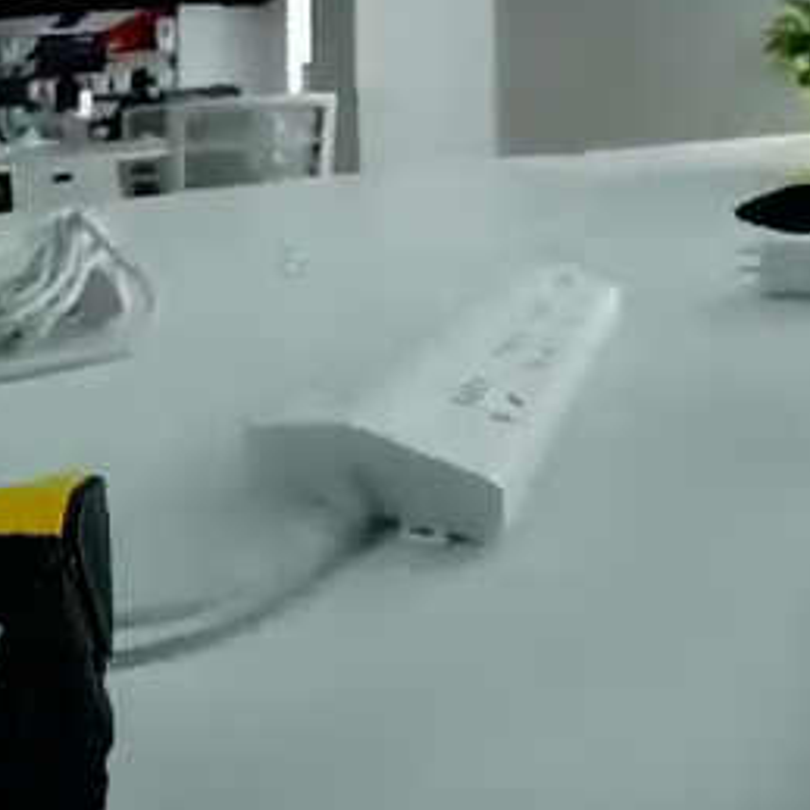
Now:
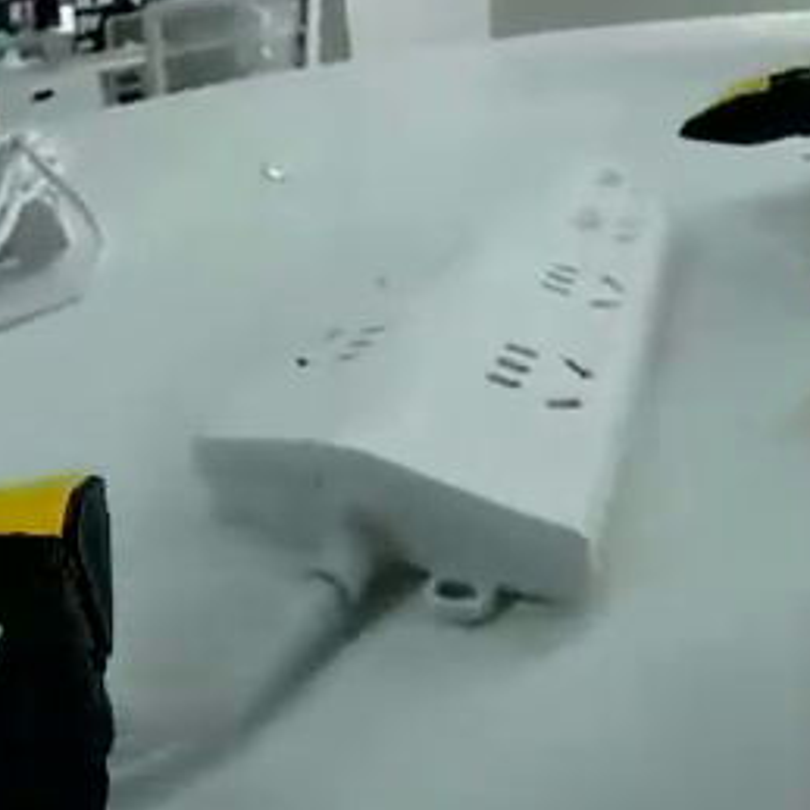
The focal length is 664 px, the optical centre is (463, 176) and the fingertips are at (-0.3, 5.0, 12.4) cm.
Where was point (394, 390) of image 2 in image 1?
[398, 400]
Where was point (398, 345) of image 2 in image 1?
[398, 379]
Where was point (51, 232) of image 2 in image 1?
[110, 297]
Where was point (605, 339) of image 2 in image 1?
[557, 382]
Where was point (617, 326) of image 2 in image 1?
[568, 375]
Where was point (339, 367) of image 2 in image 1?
[348, 391]
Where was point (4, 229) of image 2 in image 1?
[74, 290]
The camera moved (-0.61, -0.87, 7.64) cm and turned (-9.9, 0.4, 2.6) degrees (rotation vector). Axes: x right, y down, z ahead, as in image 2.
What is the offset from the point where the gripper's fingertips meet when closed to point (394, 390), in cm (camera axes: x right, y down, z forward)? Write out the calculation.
In image 1: (398, 400)
Lens distortion: small
Without the rotation = (398, 400) rotated by (9.9, -0.4, -2.6) degrees = (403, 281)
Parallax in y = 281 - 390 = -109 px
Pixels from centre = 281 - 176 = 105 px
Depth = (focal length × move down - pixels from centre × move ahead) / parallax = (664 × (-0.87) - 105 × 7.64) / (-109) = (-577.68 - 802.2) / (-109) = -1379.88 / (-109) = 12.7 cm
Right of the camera ≈ -1.4 cm
Down from the camera ≈ 4.3 cm
Offset = (right, down, depth) - fingertips = (-1.4, 4.3, 12.7) - (-0.3, 5.0, 12.4) = (-1.1, -0.7, 0.3) cm
If I closed now, would that point be between the fingertips? yes
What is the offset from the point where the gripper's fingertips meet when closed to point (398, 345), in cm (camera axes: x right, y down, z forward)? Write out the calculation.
In image 1: (398, 379)
Lens distortion: small
Without the rotation = (398, 379) rotated by (9.9, -0.4, -2.6) degrees = (402, 262)
Parallax in y = 262 - 345 = -83 px
Pixels from centre = 262 - 176 = 86 px
Depth = (focal length × move down - pixels from centre × move ahead) / parallax = (664 × (-0.87) - 86 × 7.64) / (-83) = (-577.68 - 657.04) / (-83) = -1234.72 / (-83) = 14.9 cm
Right of the camera = (x - centre x) × depth / focal length = (398 - 463) × 14.9 / 664 = -1.5 cm
Down from the camera = (y - centre y) × depth / focal length = (345 - 176) × 14.9 / 664 = 3.8 cm
Offset = (right, down, depth) - fingertips = (-1.5, 3.8, 14.9) - (-0.3, 5.0, 12.4) = (-1.2, -1.2, 2.5) cm
If I closed now, would that point be between the fingertips? no
